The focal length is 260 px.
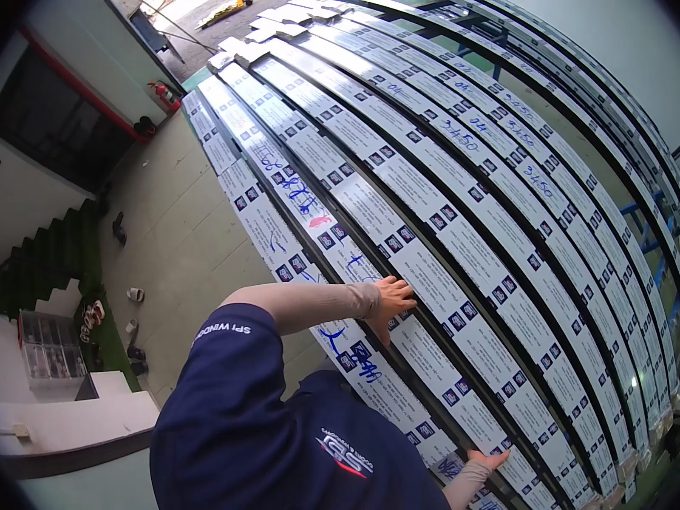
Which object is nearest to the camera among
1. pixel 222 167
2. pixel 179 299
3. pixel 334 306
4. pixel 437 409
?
pixel 334 306

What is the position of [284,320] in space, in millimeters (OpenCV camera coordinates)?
(-77, 90, 346)

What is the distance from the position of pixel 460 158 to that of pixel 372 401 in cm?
68.4

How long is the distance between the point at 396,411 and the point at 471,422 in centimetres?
21.5

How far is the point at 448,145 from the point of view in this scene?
26.81 inches

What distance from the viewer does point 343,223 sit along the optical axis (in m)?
0.67

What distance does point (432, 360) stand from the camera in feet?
1.82

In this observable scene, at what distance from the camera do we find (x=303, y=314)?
1.235 feet

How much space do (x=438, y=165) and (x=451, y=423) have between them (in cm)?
68.7

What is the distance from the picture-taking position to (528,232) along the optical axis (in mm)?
586

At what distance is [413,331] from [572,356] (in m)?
0.52

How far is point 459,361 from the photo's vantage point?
54.6 centimetres

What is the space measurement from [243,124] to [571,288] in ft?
3.98

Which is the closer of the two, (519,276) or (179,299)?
(519,276)

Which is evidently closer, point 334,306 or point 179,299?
point 334,306

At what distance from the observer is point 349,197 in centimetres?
68.4

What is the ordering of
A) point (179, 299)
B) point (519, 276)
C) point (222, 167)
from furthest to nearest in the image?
point (179, 299) → point (222, 167) → point (519, 276)

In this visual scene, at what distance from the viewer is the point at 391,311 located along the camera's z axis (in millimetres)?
534

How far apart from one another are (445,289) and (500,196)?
319mm

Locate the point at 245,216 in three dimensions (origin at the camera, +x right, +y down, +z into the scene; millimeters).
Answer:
(-257, -103, 670)

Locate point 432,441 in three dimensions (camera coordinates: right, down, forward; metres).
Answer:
(0.213, 0.434, 0.464)

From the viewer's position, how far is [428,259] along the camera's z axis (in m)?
0.61
